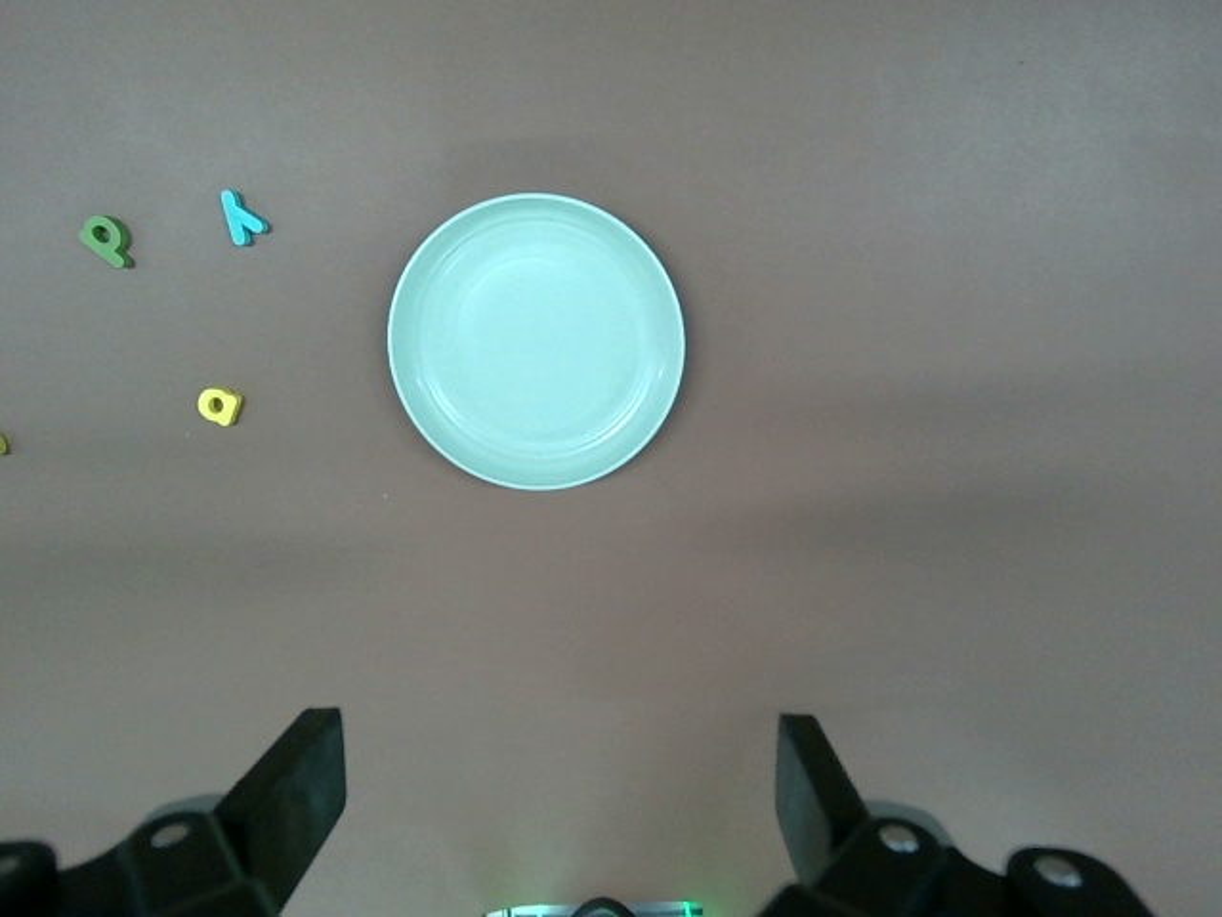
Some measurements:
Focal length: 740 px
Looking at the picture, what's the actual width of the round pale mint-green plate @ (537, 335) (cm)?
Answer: approx. 19.7 cm
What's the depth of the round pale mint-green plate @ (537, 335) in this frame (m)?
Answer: approx. 0.514 m
